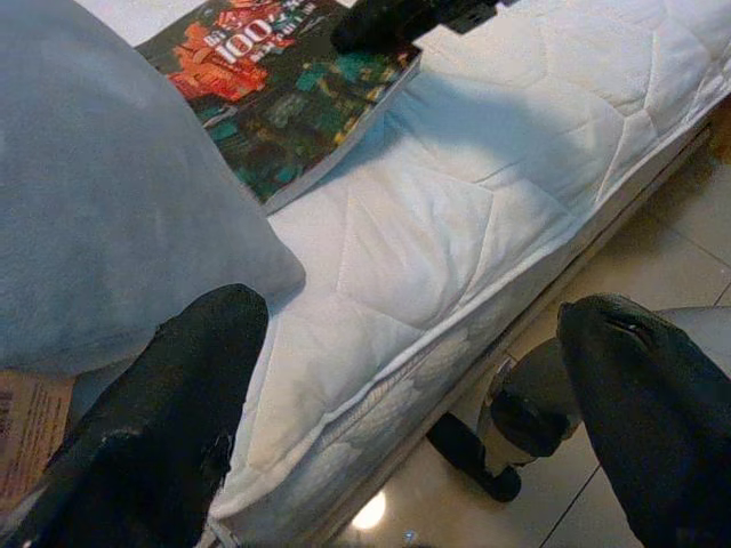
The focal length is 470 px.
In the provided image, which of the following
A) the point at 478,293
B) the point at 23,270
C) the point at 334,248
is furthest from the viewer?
the point at 478,293

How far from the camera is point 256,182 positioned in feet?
1.026

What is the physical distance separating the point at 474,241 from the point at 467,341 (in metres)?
0.113

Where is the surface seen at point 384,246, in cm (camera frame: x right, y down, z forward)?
(1.0, -2.1, 33.0)

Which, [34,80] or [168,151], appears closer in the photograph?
[34,80]

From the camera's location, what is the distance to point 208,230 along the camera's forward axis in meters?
0.223

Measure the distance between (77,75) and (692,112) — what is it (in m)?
0.550

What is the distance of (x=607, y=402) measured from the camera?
82 mm

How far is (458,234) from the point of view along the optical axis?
359 millimetres

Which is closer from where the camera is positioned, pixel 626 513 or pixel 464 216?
pixel 626 513

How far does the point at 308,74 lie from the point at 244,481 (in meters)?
0.275

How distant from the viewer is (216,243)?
0.226m

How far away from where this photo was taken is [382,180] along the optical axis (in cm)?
34.6

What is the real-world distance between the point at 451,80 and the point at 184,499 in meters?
0.408

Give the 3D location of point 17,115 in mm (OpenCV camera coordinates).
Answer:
(-121, -55, 159)

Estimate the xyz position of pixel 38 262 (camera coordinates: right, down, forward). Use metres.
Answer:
(-0.110, -0.004, 0.153)

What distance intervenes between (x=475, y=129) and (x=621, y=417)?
0.344m

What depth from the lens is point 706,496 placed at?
0.199 feet

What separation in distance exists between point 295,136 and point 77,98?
161 mm

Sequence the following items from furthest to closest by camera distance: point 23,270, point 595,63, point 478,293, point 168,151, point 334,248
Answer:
1. point 595,63
2. point 478,293
3. point 334,248
4. point 168,151
5. point 23,270

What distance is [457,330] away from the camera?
15.68 inches

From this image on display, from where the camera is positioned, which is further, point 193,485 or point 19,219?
point 19,219

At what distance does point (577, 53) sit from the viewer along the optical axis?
45.8 centimetres
